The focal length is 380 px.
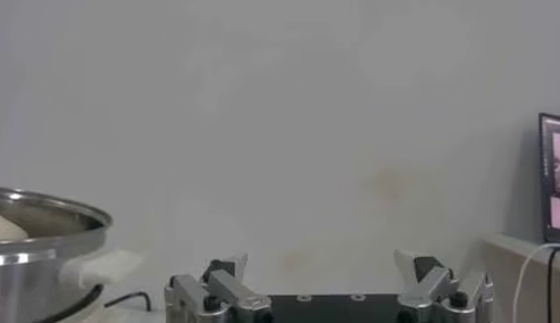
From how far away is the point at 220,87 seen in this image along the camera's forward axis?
75.6 centimetres

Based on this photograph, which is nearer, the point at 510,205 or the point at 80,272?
the point at 80,272

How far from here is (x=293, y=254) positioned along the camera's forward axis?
72.7 centimetres

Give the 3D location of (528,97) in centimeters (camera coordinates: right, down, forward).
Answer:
(51.2, -13.2, 73.6)

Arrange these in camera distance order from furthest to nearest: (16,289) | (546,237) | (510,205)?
1. (510,205)
2. (546,237)
3. (16,289)

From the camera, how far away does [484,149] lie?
28.67 inches

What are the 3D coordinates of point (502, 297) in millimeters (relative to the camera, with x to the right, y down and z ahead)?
(433, 263, 686)

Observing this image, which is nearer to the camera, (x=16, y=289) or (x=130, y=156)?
(x=16, y=289)

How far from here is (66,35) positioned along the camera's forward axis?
768mm

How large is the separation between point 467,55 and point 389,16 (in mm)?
178

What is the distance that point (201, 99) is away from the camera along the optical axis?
0.755 metres

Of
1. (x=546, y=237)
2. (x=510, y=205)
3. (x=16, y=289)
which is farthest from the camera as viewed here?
(x=510, y=205)

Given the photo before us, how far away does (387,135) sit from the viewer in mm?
735

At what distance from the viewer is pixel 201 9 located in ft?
2.525

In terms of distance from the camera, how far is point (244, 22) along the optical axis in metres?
0.763

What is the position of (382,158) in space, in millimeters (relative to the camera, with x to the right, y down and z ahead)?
(204, -5, 733)

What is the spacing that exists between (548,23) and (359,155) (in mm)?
486

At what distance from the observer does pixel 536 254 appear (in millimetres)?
527

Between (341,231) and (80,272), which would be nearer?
(80,272)

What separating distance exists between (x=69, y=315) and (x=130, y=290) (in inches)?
16.58

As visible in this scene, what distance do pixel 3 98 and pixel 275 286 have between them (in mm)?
637

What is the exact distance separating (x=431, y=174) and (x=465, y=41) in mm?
282

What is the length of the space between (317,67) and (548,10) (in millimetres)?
500
